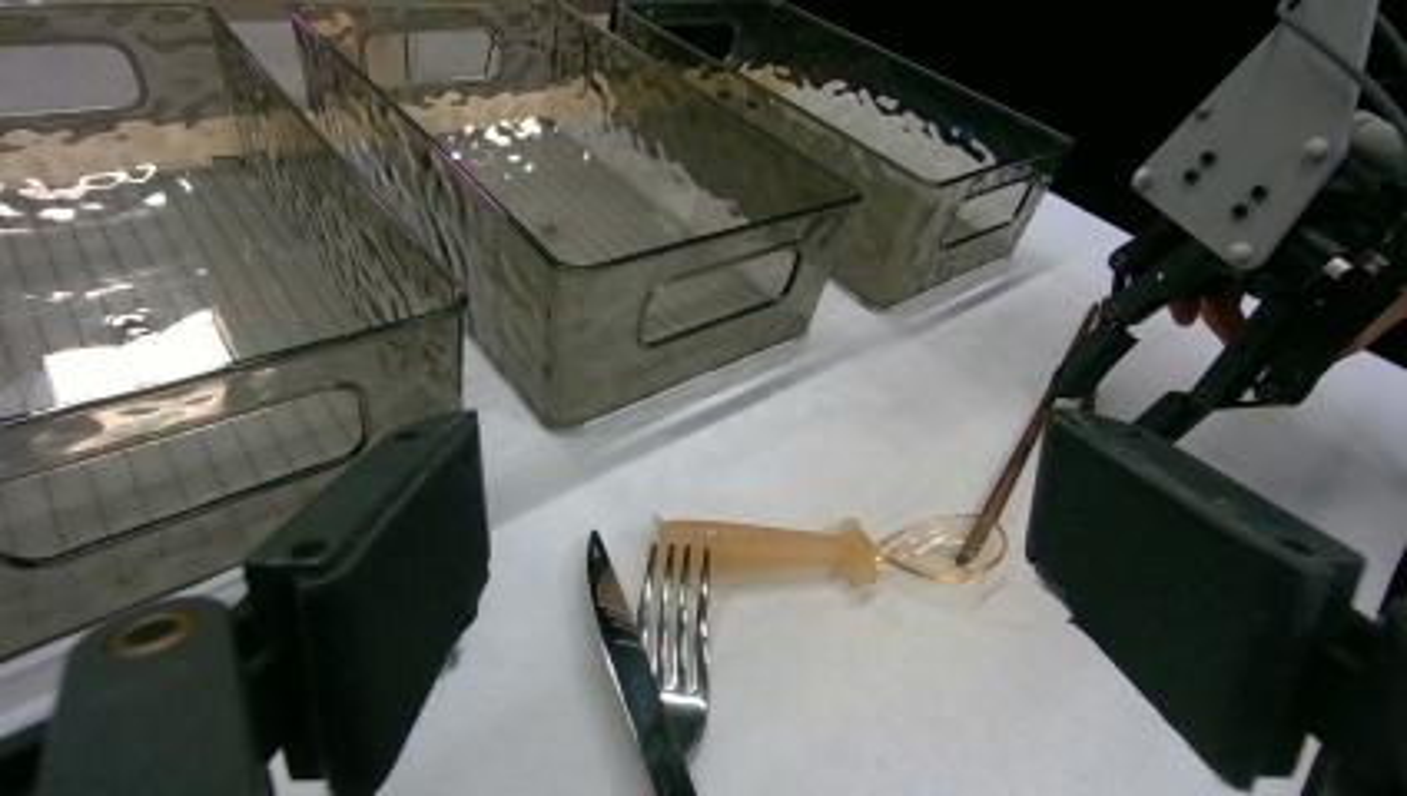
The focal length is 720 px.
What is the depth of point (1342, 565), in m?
0.061
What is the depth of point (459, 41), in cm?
42.1
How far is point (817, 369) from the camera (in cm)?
34.1
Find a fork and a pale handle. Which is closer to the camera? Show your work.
Fork: at (671, 628), depth: about 22.6 cm
Pale handle: at (748, 548), depth: about 24.9 cm
Compare the depths: 22.6 < 24.9
Closer to the camera: fork
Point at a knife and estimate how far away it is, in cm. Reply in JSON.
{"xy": [638, 688], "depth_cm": 20.3}
